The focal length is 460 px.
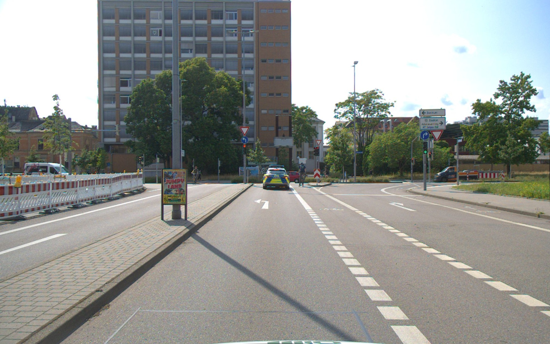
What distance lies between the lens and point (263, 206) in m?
18.0

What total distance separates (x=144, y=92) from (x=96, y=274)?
7328cm

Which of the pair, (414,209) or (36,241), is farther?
(414,209)

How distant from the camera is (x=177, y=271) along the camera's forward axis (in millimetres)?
6985

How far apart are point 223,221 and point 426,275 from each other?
719cm

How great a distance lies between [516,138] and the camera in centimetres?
7019

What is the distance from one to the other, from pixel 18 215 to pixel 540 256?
14.2 meters

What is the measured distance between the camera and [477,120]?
72.9 meters

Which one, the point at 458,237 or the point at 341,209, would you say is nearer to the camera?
the point at 458,237

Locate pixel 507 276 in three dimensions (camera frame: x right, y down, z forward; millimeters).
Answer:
(3395, 1526, 6892)

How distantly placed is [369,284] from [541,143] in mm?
76421

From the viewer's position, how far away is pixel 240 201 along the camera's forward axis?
1995cm

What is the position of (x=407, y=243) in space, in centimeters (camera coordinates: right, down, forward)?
(273, 152, 987)

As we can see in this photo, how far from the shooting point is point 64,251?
834cm

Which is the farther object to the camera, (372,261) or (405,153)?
(405,153)

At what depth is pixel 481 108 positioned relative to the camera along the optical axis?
234 feet

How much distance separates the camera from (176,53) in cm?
1220

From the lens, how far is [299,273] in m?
6.91

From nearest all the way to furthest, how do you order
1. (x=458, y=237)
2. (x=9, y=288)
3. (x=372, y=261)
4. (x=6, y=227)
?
(x=9, y=288) → (x=372, y=261) → (x=458, y=237) → (x=6, y=227)

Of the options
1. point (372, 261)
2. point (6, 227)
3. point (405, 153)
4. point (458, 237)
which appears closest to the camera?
point (372, 261)

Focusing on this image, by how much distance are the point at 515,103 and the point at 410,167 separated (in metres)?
18.4

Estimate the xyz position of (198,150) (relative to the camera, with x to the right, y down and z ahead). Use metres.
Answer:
(-13.34, -3.01, 76.06)

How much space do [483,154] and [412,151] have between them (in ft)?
54.9
